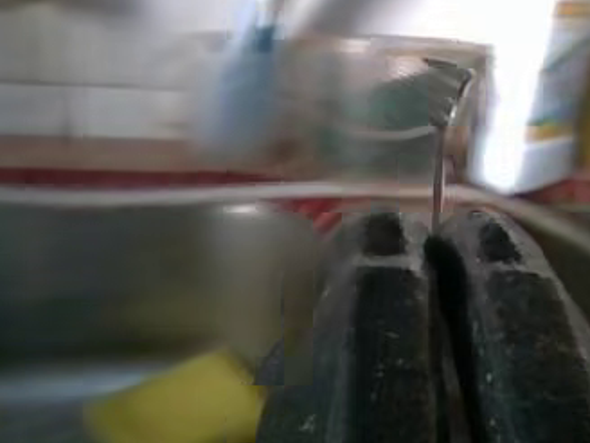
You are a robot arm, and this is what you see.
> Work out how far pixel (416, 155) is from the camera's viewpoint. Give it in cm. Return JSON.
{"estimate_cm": 44.0}
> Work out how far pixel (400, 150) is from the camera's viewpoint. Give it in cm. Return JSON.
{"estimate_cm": 43.5}
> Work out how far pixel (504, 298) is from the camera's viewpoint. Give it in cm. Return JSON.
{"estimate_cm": 7.0}
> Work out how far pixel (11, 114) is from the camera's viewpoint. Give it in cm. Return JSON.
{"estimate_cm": 52.0}
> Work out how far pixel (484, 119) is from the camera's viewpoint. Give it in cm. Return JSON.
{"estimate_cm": 47.4}
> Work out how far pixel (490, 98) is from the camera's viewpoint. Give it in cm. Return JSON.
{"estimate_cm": 46.7}
